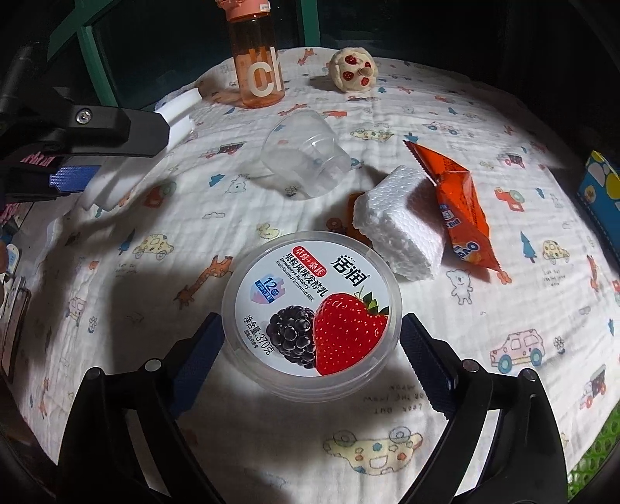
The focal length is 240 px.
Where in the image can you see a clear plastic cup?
(306,155)

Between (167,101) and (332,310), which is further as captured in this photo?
(167,101)

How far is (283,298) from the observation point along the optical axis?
0.361ft

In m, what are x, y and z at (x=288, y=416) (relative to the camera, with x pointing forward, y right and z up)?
(0.100, -0.012, -0.085)

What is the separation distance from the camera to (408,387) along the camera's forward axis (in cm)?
10.3

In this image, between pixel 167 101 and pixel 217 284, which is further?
pixel 167 101

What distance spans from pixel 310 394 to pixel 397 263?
0.265ft

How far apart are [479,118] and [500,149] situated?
111mm

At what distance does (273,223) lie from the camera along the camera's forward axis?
177mm

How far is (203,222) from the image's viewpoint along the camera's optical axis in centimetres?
18.5

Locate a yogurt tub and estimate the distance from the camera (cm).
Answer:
[312, 304], 10.7 cm

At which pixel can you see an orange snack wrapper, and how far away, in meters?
(461, 209), 0.104 meters

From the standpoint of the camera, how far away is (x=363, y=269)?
0.390ft

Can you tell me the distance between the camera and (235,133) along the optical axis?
10.90 inches

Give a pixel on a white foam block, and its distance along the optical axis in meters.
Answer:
[399,229], 0.111 meters

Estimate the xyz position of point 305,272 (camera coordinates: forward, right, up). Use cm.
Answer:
(12.0, -0.3, -1.1)

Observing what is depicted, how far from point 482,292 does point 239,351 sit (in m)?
0.150

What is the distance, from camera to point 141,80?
1.357ft

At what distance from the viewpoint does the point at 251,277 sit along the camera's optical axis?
119 mm

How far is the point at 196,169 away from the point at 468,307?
28.5cm

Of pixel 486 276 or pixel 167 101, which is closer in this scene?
pixel 486 276
